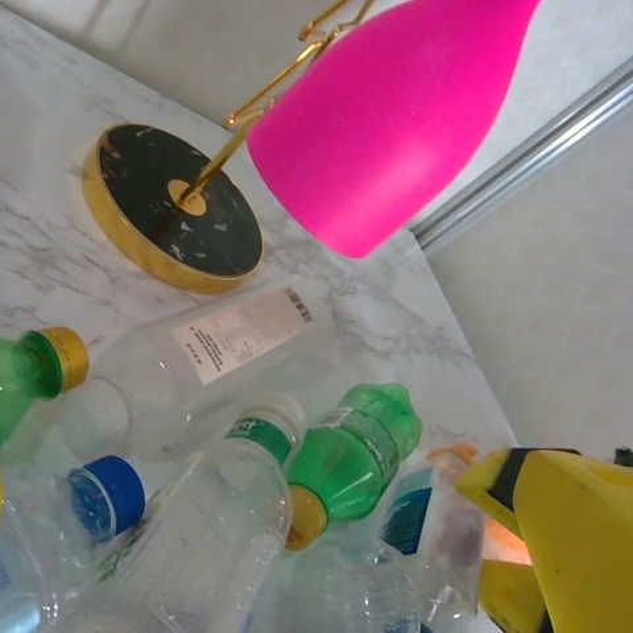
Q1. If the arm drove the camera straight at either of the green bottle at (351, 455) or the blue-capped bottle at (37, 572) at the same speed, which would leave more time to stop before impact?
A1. The green bottle.

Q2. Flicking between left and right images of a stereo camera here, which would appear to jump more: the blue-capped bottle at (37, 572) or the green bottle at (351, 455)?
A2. The blue-capped bottle.

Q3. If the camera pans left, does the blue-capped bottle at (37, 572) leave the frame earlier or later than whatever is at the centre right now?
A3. Later.

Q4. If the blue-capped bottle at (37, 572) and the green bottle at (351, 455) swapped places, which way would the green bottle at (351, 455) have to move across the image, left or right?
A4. Left.

